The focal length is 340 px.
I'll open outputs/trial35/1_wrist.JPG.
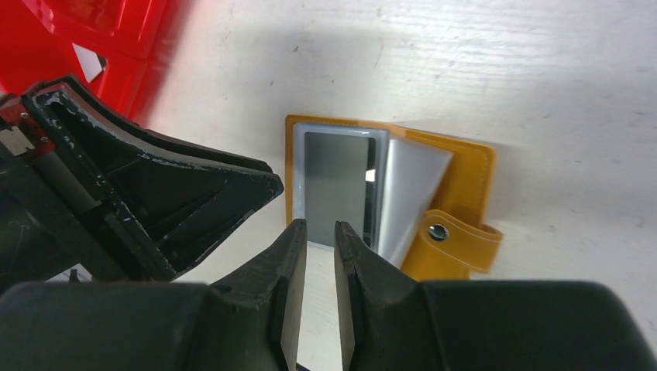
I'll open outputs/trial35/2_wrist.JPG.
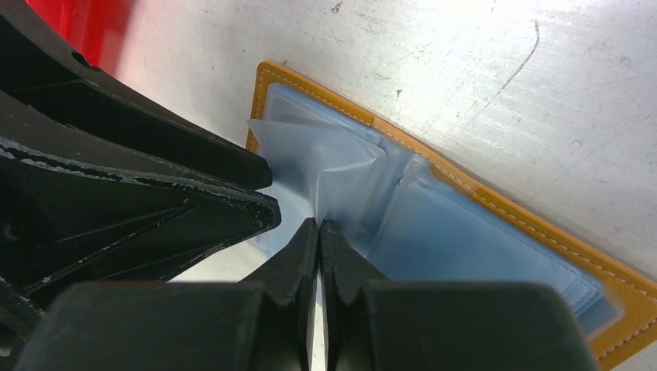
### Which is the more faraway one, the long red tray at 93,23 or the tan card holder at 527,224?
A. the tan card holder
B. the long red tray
B

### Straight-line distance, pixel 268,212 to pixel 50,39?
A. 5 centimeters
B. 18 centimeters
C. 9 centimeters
C

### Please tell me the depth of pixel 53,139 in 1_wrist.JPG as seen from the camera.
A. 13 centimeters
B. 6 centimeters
A

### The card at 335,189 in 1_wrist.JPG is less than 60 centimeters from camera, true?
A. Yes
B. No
A

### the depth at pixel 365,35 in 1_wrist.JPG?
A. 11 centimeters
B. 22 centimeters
B

